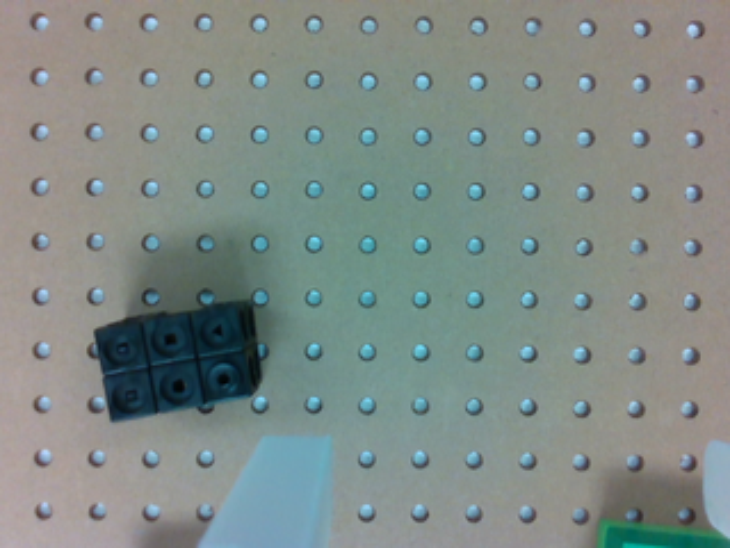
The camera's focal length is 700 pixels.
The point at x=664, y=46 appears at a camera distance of 32.6 cm.
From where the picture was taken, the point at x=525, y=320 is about 33.0 cm away.
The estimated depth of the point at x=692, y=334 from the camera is 33.1 cm.
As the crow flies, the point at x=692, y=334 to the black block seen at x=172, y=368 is 23.7 cm.
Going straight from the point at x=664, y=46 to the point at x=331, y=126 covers 15.8 cm.
